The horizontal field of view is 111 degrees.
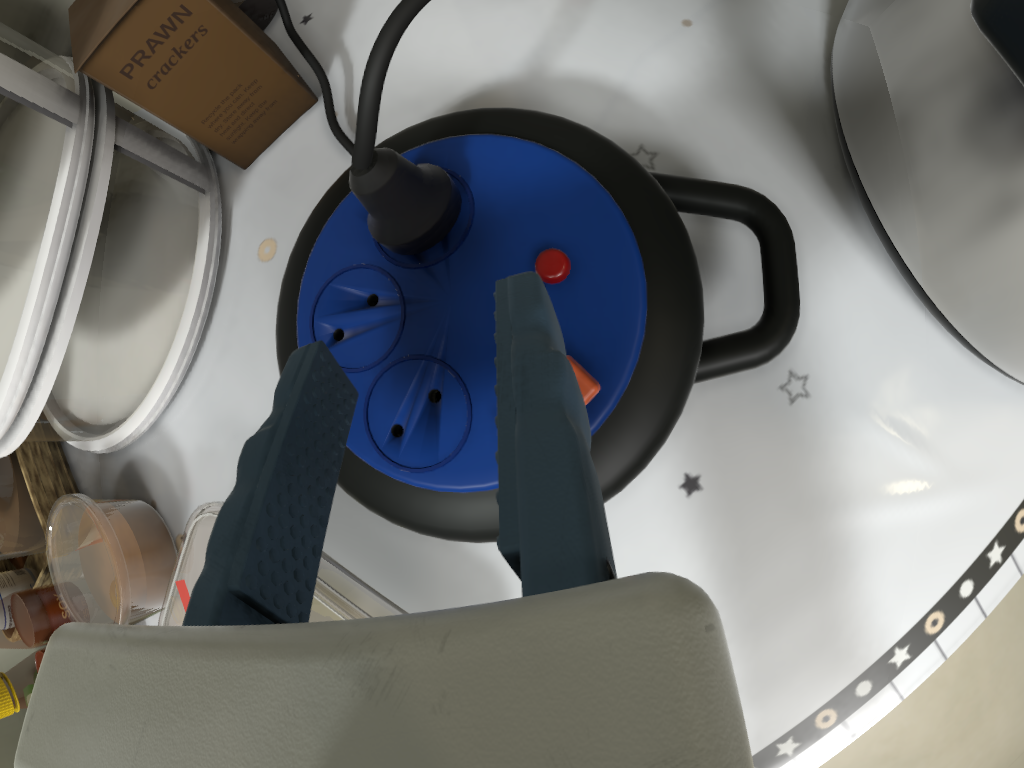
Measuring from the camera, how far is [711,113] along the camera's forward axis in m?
0.244

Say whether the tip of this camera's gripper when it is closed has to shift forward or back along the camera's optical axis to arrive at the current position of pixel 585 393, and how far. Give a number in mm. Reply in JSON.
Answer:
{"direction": "forward", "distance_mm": 26}

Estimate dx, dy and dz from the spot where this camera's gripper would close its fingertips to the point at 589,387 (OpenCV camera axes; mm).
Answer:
(25, 19, 25)

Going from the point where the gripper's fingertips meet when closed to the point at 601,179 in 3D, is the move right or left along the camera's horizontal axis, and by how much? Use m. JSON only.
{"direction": "right", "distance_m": 0.034}

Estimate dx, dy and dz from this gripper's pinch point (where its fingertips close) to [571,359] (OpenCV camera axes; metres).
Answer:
(0.020, 0.010, 0.029)

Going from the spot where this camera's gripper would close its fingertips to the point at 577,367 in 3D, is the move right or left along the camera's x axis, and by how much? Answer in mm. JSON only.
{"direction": "right", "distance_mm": 22}

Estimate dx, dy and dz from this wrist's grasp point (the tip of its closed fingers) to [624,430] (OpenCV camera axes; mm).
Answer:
(39, 33, 39)

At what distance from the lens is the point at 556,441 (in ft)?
0.273

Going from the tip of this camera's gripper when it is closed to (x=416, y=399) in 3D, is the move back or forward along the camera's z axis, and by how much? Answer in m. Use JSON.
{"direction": "forward", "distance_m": 0.050}

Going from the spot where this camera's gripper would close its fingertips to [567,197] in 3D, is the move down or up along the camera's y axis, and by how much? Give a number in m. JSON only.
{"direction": "up", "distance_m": 0.048}

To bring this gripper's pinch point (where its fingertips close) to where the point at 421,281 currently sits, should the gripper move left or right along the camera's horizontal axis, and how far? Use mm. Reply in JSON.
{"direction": "left", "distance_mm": 31}

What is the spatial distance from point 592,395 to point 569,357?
14 millimetres

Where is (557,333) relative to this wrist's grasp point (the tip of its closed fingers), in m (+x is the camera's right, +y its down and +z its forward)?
(0.012, 0.007, -0.018)

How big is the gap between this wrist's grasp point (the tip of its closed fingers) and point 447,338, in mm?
53

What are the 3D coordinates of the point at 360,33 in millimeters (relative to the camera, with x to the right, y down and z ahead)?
(-104, -240, 296)

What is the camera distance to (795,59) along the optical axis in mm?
234

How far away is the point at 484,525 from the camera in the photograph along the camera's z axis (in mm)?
186

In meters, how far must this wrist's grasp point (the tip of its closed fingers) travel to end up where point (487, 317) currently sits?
0.047
